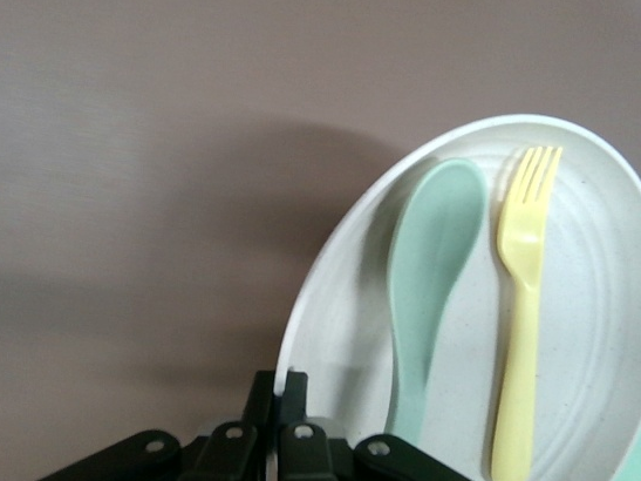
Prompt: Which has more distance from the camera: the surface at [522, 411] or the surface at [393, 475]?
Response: The surface at [522, 411], I'd say.

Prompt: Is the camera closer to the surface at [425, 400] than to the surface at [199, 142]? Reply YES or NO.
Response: YES.

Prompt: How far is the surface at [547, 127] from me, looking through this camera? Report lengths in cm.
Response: 17.4 centimeters, roughly.

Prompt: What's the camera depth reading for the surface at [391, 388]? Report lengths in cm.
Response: About 19.0 centimeters.

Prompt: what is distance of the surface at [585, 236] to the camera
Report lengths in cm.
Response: It's about 21.9 centimeters away.

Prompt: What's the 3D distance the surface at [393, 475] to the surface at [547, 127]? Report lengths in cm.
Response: About 13.9 centimeters apart.

